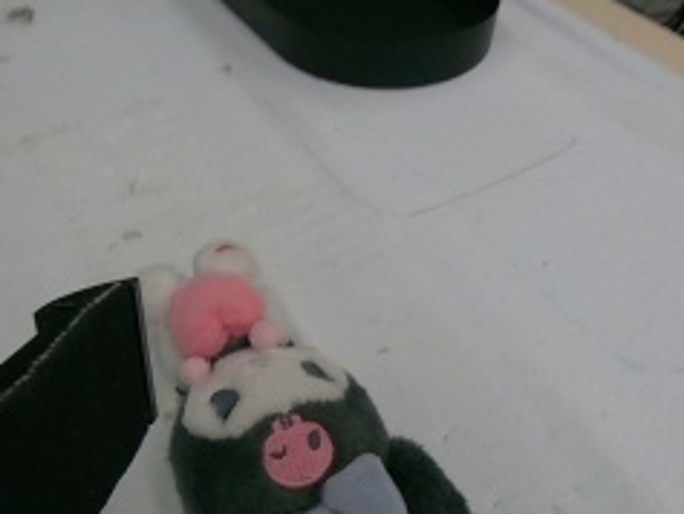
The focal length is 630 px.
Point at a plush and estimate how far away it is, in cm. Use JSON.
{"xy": [318, 498], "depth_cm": 16.3}
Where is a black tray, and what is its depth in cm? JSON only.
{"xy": [367, 4], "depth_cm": 44.3}
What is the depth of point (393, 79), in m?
0.367
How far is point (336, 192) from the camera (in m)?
0.310
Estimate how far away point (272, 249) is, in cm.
28.1
